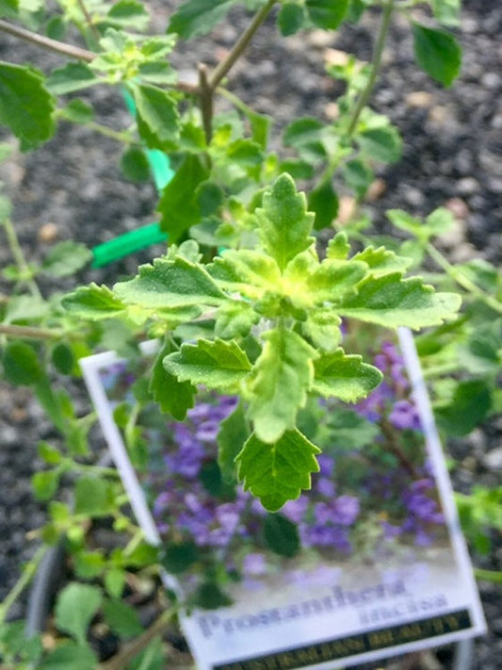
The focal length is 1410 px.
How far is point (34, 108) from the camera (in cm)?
26.0
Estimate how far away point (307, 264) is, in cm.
21.7
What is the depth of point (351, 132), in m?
0.305
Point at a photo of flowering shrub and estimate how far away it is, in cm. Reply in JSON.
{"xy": [312, 524], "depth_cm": 31.4}
